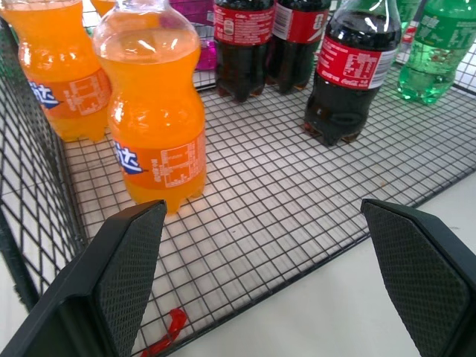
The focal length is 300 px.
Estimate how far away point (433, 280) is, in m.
0.066
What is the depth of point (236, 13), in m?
0.274
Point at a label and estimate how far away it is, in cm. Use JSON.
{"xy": [236, 27], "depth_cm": 28.2}
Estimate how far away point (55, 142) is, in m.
0.265
